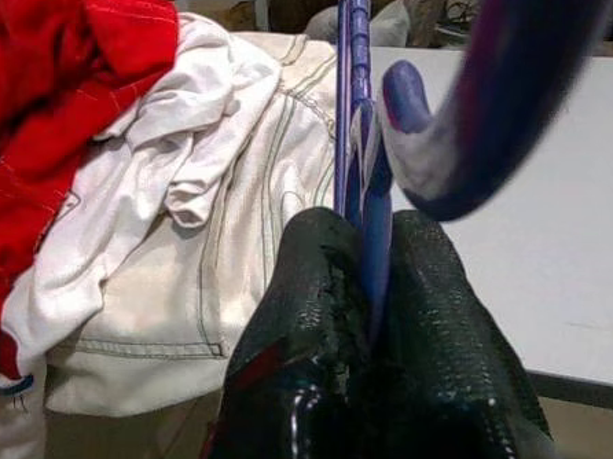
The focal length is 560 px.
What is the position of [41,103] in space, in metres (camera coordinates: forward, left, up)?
(0.366, 0.174, 0.083)

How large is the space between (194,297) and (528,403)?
0.27 meters

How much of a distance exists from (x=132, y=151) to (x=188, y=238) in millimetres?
78

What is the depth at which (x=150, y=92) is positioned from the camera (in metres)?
0.39

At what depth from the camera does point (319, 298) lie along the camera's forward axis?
67 millimetres

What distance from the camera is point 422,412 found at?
0.06m

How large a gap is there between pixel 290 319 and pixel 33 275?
0.31 meters

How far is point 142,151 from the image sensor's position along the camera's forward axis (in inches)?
15.00

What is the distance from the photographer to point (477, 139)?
0.05 metres

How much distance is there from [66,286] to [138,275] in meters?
0.04

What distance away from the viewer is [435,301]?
6.7 cm

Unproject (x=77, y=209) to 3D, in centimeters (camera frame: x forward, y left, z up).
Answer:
(36.0, 14.6, 1.3)

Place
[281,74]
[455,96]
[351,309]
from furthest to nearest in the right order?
[281,74] > [351,309] > [455,96]

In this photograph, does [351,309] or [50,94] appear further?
[50,94]

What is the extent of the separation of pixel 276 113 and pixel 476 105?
371 mm

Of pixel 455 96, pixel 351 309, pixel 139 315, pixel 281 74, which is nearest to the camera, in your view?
pixel 455 96

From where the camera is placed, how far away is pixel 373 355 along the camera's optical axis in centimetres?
6.9

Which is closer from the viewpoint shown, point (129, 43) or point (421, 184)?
point (421, 184)

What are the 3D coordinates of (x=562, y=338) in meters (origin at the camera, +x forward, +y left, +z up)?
(0.306, -0.139, -0.059)

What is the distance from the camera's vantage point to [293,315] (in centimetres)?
6.5

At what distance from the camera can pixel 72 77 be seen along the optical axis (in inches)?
14.51

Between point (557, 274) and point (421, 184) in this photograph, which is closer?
point (421, 184)

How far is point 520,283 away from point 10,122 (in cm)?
33.6
